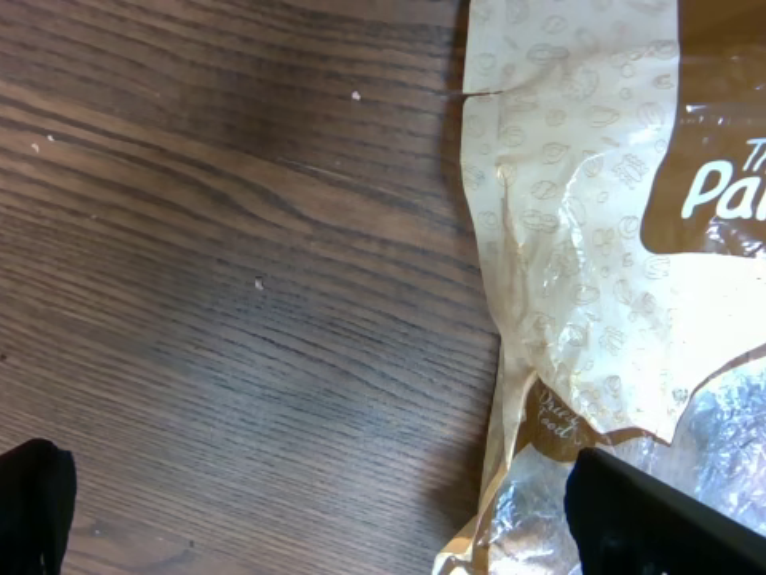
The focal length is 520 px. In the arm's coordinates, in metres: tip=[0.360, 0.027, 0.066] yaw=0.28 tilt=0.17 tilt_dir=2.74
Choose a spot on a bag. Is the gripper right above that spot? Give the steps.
Bag: pixel (643, 152)
Going straight down, the gripper lands at: (343, 318)
Error right in the image ~ 0.067 m
Error up in the image ~ 0.056 m
Image right, in the arm's axes = (cos(yaw), sin(yaw)) = (cos(0.28), sin(0.28)) = (0.961, 0.276)
Image up, in the arm's axes = (-sin(yaw), cos(yaw)) = (-0.276, 0.961)
Move = error right * image right + error up * image up = 0.067 * (0.961, 0.276) + 0.056 * (-0.276, 0.961) = (0.049, 0.072) m
Goal = tip + move = (0.360, 0.027) + (0.049, 0.072) = (0.409, 0.099) m
Length of the move = sqrt(0.049**2 + 0.072**2) = 0.087 m
Lined up (within 0.02 m)? 0.087 >= 0.02, so no
